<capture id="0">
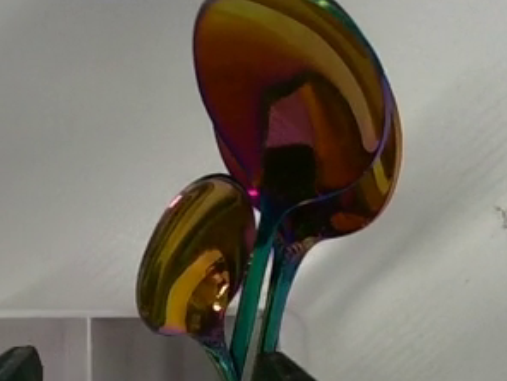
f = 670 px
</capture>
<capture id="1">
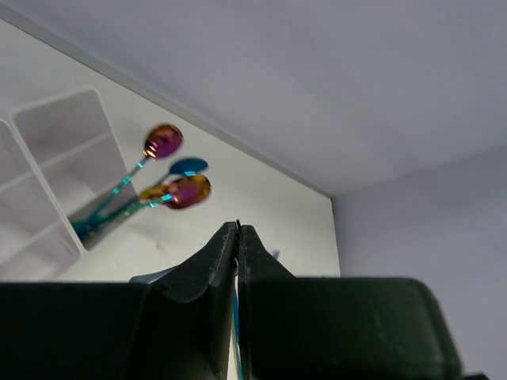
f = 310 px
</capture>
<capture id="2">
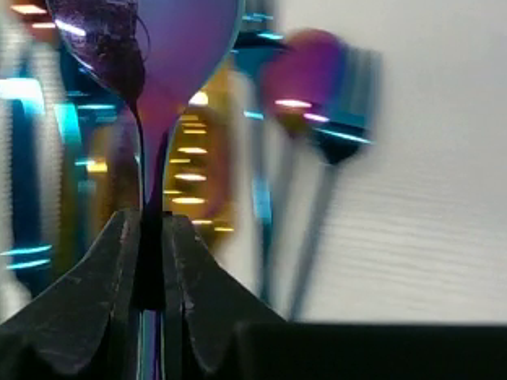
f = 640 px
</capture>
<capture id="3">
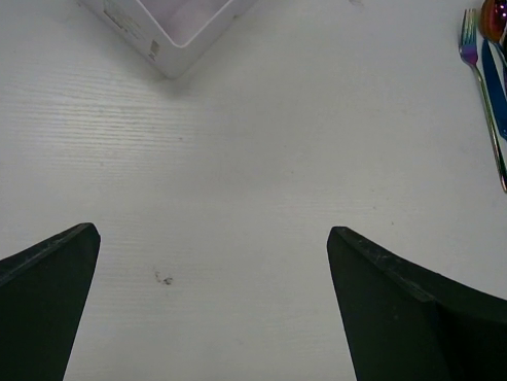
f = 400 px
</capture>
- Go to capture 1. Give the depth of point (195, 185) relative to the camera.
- 394 mm
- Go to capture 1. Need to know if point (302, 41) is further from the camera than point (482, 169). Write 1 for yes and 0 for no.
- 0
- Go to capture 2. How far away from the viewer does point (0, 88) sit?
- 308 mm
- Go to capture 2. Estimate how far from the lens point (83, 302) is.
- 89 mm
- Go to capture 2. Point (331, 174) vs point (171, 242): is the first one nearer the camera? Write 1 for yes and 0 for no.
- 0
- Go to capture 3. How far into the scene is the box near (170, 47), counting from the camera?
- 311 mm
